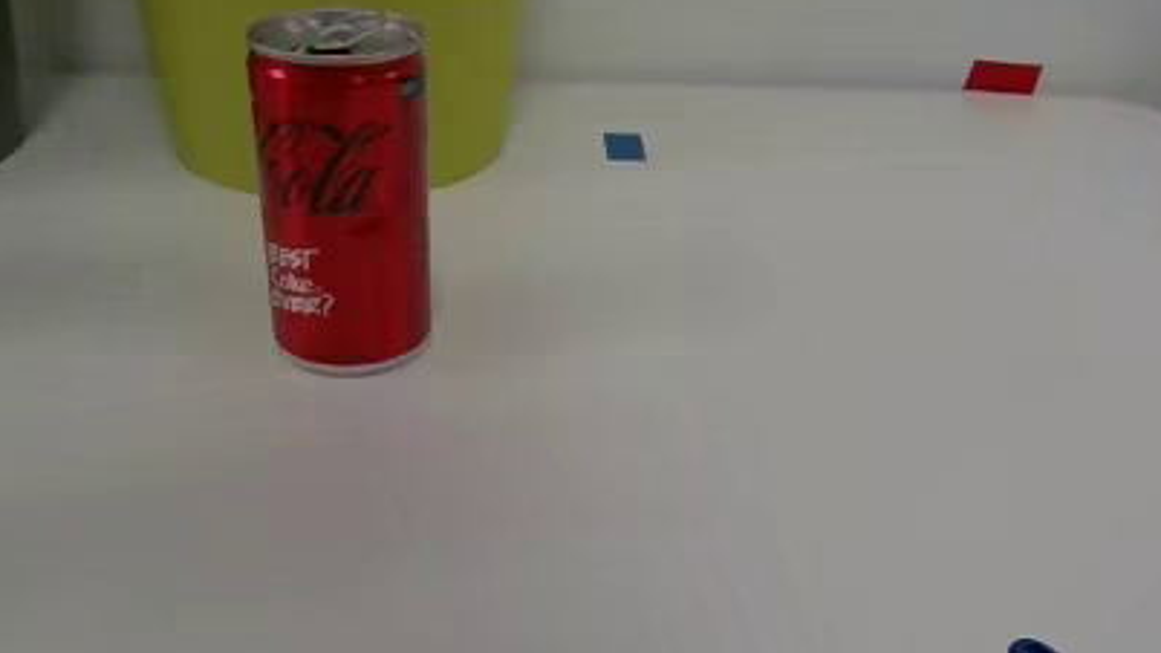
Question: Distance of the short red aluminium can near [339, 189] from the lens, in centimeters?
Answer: The short red aluminium can near [339, 189] sits about 33 cm away.

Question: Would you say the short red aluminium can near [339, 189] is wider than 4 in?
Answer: Nope.

